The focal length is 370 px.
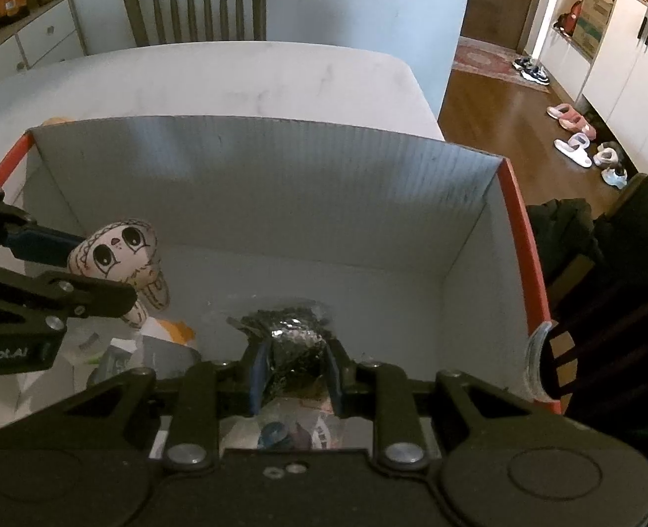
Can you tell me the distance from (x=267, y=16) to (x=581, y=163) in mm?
1614

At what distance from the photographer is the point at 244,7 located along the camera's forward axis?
0.874 meters

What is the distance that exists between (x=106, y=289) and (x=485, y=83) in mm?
2318

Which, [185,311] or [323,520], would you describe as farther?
[185,311]

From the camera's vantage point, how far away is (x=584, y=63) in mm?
1584

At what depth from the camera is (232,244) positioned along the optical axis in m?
0.235

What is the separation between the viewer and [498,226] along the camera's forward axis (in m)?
0.157

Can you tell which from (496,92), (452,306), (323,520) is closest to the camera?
(323,520)

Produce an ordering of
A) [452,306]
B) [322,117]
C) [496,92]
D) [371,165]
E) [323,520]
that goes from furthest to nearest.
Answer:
[496,92], [322,117], [452,306], [371,165], [323,520]

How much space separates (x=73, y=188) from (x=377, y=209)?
19.8cm

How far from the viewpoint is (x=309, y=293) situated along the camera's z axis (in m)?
0.227

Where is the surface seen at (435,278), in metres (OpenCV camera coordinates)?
(0.073, 0.010, 0.234)

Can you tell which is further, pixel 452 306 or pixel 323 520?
pixel 452 306

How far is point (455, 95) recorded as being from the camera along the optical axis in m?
1.747

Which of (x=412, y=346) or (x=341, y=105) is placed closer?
(x=412, y=346)

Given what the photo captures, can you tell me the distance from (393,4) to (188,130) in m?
1.035

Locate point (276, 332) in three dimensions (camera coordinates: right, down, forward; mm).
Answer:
(-16, 24, 127)

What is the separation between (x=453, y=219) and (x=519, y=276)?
76mm

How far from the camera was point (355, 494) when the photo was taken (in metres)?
0.048

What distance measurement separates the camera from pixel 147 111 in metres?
0.336

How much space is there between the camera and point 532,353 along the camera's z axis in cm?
11.1

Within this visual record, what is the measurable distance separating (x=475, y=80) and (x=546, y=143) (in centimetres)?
59.9

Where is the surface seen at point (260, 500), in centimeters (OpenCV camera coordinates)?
(-0.9, 3.5, 4.6)
